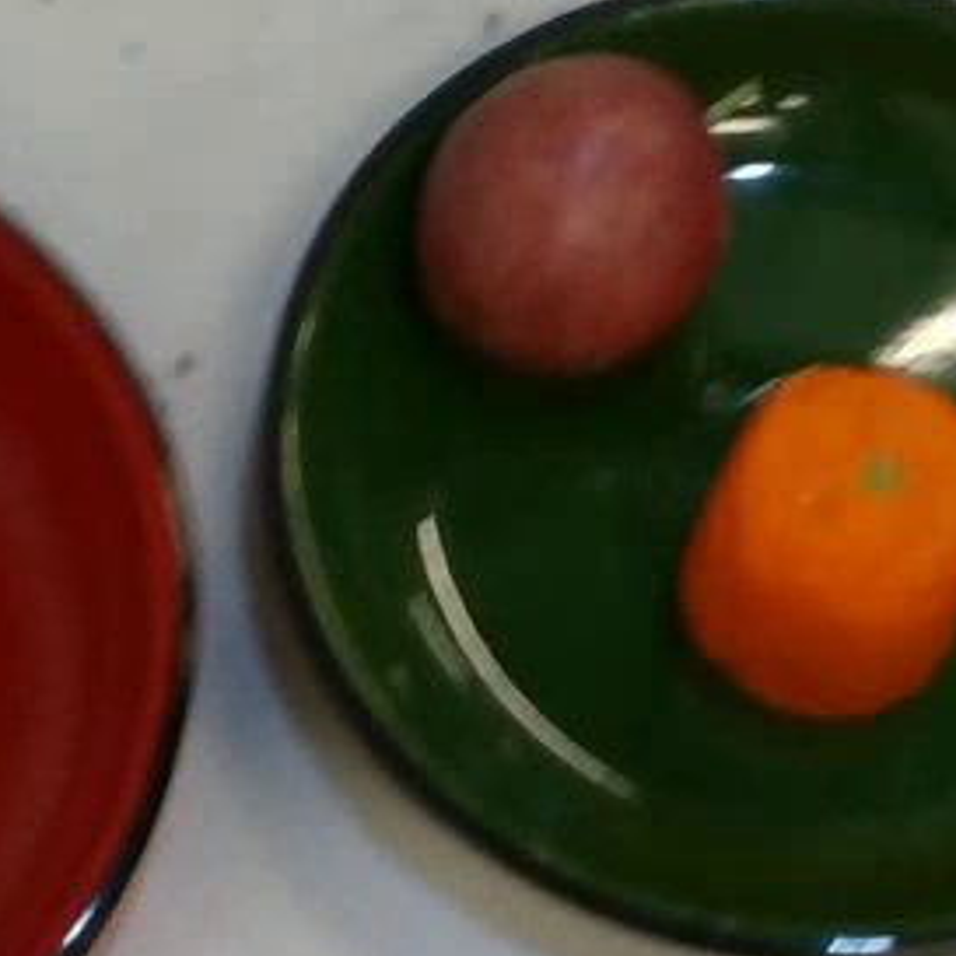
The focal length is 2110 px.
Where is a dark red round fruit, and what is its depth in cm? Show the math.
Position in the image: (576, 190)
Opposite edges: (572, 57), (572, 372)
Span in pixels = 372 - 57 = 315 px
Real span ~ 6.4 cm
Distance from the camera = focal length * real span / span in pixels = 2110 * 6.4 / 315 = 42.9 cm
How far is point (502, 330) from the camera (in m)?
0.44
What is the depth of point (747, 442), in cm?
41.9
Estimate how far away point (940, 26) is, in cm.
47.8
